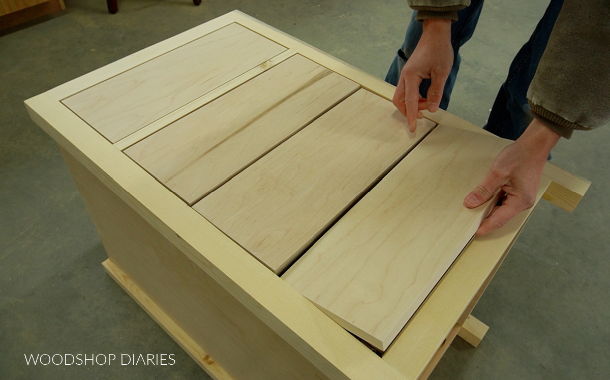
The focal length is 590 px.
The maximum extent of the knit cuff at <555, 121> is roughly 96 mm.
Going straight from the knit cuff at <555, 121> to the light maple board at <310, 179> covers 370 mm.
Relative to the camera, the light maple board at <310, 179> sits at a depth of 940 mm.
